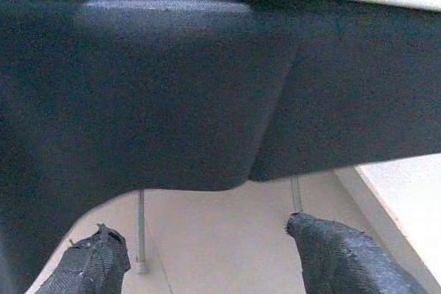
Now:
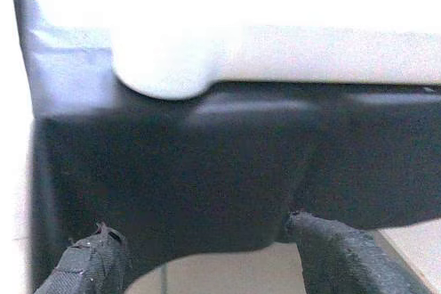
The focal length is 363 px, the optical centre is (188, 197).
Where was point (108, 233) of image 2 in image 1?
on the gripper
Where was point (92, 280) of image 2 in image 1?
on the gripper
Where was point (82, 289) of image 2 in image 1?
on the gripper
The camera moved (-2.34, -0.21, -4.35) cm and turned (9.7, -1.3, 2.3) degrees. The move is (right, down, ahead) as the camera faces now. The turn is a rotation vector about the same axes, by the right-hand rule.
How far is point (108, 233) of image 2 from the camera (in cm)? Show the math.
In image 1: it moves with the camera, so can't triangulate
Depth by eye ≈ 9.2 cm
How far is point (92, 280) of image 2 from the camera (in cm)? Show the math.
In image 1: it moves with the camera, so can't triangulate
Depth by eye ≈ 7.4 cm
